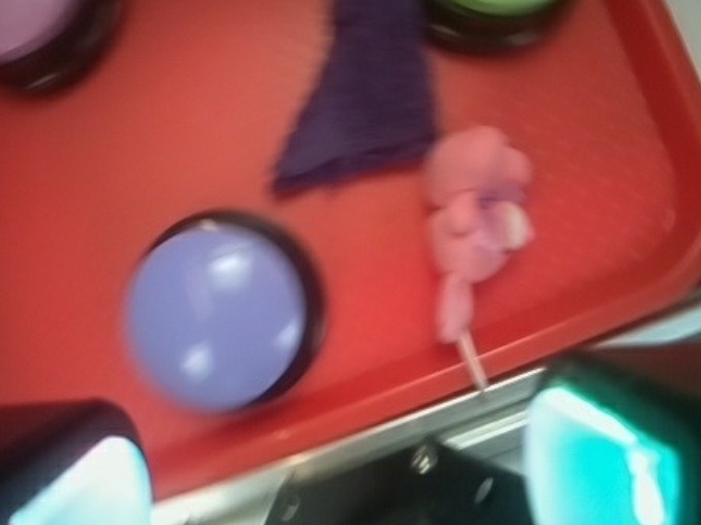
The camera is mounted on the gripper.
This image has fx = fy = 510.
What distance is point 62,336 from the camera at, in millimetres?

234

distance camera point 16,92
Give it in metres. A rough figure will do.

0.23

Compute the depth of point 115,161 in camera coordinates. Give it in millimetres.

235

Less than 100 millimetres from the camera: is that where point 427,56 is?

no

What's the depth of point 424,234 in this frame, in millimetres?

229

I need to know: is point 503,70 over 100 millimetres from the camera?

yes

